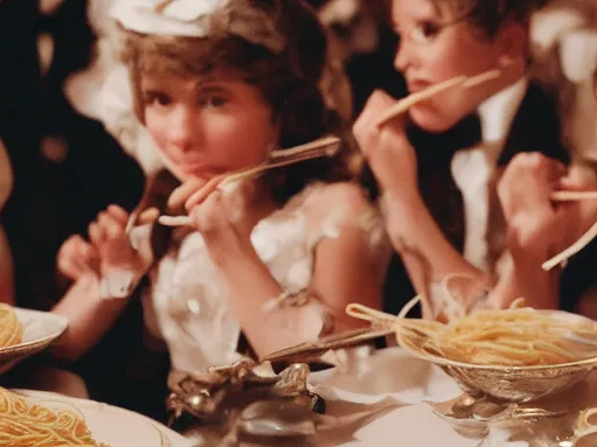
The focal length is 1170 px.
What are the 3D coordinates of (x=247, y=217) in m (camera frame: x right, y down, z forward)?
(-0.11, -0.01, 2.71)

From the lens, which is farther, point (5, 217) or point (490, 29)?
point (5, 217)

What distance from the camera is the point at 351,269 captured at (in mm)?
2640

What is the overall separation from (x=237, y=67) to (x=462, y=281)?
69 centimetres

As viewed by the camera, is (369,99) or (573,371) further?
(369,99)

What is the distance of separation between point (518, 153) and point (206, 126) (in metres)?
0.71

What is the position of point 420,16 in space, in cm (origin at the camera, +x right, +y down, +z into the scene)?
(26, -45, 252)

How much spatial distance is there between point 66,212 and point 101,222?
0.34 ft

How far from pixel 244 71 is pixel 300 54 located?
13 cm

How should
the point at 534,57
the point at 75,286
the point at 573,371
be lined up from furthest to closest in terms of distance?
the point at 75,286
the point at 534,57
the point at 573,371

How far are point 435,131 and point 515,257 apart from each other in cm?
34

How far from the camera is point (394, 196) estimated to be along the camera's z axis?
103 inches

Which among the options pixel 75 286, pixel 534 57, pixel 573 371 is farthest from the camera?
pixel 75 286

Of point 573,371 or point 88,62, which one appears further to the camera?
point 88,62

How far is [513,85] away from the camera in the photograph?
2469 mm

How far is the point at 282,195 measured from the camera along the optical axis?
2.69 m

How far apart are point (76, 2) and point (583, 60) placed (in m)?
1.22

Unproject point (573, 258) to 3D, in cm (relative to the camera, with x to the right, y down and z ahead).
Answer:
(58, 8, 244)

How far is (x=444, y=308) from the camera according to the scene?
2582 mm

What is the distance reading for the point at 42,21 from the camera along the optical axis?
2891 millimetres

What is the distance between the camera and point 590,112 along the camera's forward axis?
7.78 ft

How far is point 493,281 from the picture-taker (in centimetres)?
254

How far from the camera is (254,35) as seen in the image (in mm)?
2641
